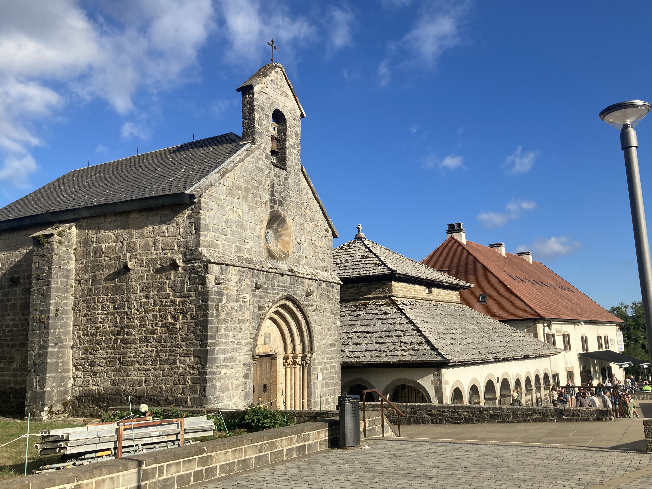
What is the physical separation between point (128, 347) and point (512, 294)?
2500 centimetres

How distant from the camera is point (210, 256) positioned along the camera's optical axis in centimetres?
1474

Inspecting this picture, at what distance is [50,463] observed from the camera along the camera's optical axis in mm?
9512

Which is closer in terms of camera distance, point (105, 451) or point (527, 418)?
point (105, 451)

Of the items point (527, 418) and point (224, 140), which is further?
point (224, 140)

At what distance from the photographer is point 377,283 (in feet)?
80.5

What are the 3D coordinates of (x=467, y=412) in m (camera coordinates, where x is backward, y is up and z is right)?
(-14.15, -4.22, 3.56)

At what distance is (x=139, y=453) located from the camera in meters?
8.09

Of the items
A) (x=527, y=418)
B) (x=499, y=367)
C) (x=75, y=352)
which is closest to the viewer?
(x=527, y=418)

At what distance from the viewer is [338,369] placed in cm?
1982

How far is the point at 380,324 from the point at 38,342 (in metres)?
12.1

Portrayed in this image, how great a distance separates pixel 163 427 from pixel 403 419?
25.8ft

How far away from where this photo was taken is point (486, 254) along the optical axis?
39698 mm

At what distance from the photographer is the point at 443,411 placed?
14.4m

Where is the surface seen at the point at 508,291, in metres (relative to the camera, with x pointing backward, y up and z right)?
(-34.37, -2.86, 11.24)

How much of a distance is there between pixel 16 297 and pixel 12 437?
22.7 ft

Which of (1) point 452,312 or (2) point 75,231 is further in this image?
(1) point 452,312

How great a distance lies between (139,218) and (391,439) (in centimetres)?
912

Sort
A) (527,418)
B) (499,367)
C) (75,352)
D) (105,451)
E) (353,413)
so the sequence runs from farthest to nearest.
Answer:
1. (499,367)
2. (75,352)
3. (527,418)
4. (353,413)
5. (105,451)

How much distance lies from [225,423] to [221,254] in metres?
4.52

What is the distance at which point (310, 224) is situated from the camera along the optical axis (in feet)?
64.3

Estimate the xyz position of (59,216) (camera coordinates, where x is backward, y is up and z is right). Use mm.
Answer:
(-17257, 853, -8059)

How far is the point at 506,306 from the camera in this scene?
111 ft
